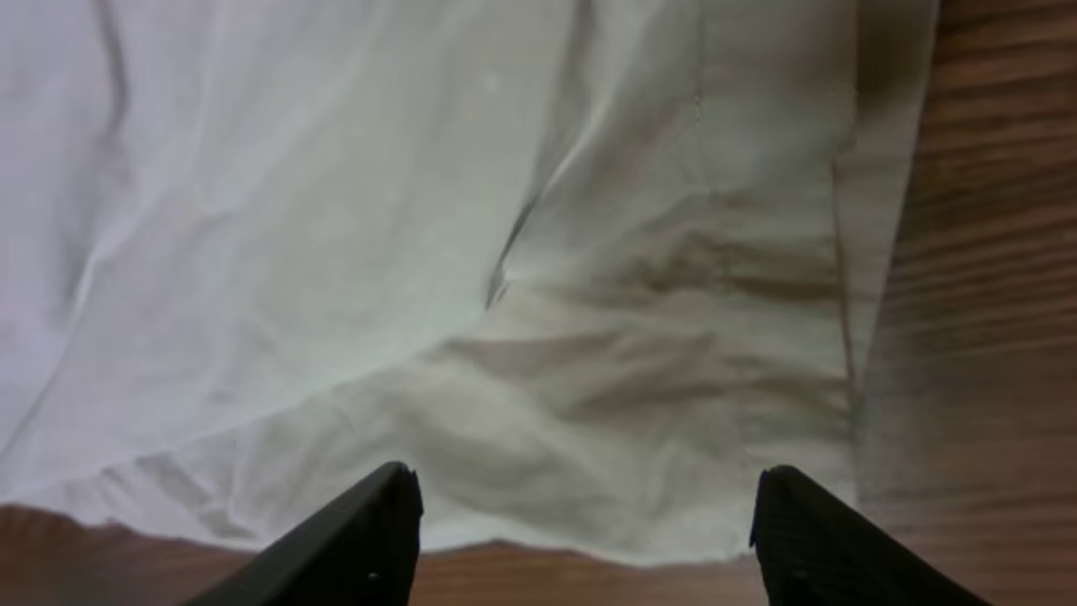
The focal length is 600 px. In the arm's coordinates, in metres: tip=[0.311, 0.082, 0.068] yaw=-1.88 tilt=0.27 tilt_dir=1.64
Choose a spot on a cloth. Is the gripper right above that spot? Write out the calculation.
Cloth: at (425, 213)
Where the gripper would land: (656, 280)
Offset right in the picture ≈ -0.059 m
Offset up in the picture ≈ 0.015 m
Picture right, in the arm's axes = (cos(yaw), sin(yaw)) = (cos(-1.88), sin(-1.88)) = (-0.304, -0.953)
Picture up, in the arm's axes = (-sin(yaw), cos(yaw)) = (0.953, -0.304)
Move = offset right × picture right + offset up × picture up = -0.059 × (-0.304, -0.953) + 0.015 × (0.953, -0.304) = (0.032, 0.052) m
New position = tip + move = (0.311, 0.082) + (0.032, 0.052) = (0.343, 0.134) m
Length of the move = √(0.032² + 0.052²) = 0.061 m
Lined up (within 0.02 m)? 0.061 ≥ 0.02, so no
